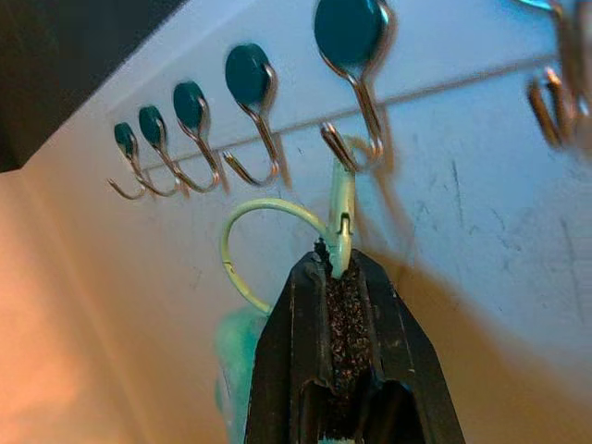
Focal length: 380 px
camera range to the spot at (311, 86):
10cm
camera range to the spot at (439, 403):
6cm
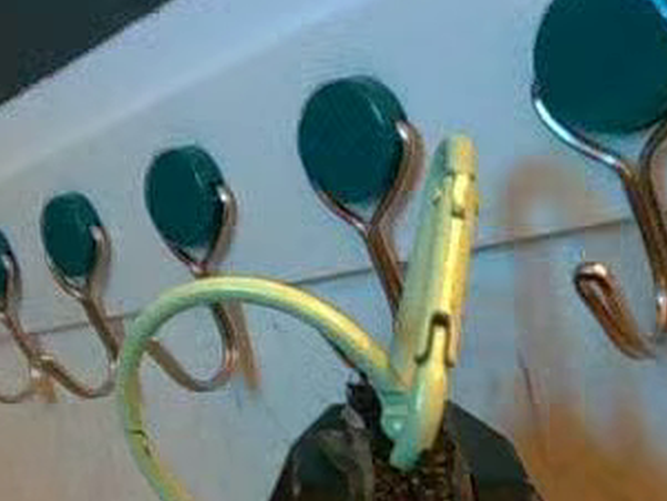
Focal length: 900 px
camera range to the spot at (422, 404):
9cm
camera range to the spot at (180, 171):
16cm
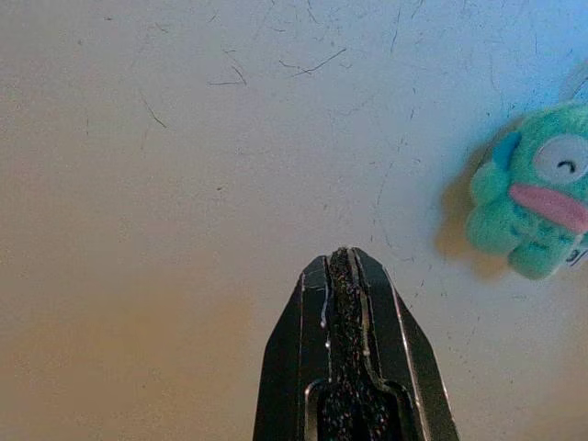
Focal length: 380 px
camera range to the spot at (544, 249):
19cm
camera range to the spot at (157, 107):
19cm
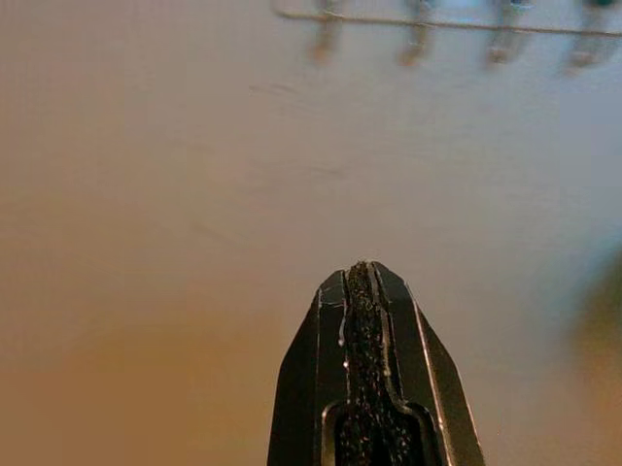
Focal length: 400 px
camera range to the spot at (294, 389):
7cm
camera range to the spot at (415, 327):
8cm
